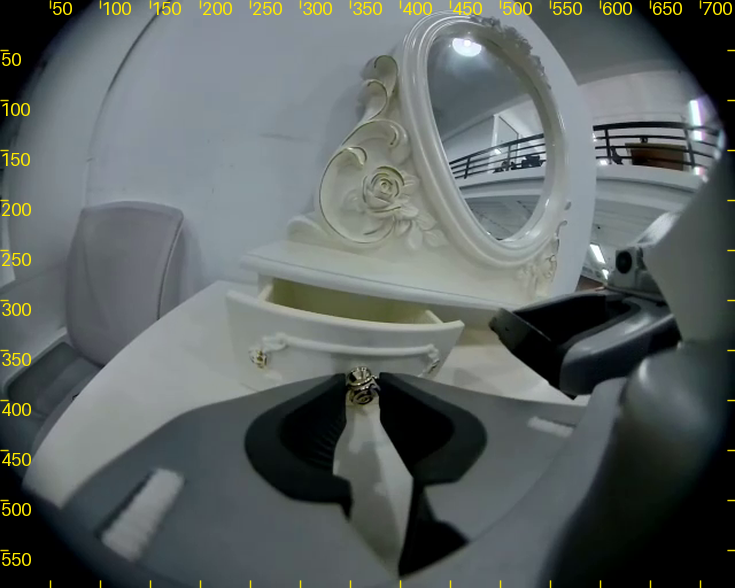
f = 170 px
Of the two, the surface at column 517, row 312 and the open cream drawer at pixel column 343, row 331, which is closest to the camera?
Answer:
The open cream drawer at pixel column 343, row 331
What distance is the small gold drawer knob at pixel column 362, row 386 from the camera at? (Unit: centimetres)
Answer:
Approx. 10.0 centimeters
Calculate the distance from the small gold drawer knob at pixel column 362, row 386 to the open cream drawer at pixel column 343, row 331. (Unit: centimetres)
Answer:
Approx. 3.7 centimeters
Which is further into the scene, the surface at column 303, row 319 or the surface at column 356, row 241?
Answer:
The surface at column 356, row 241
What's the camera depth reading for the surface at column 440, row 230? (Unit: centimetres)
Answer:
Approx. 26.5 centimeters
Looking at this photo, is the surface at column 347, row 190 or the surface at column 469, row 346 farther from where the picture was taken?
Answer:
The surface at column 469, row 346
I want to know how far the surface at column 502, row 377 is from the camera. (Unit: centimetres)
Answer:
Approx. 19.2 centimeters
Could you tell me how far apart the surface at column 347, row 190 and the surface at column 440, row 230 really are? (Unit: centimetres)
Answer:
Approx. 16.1 centimeters
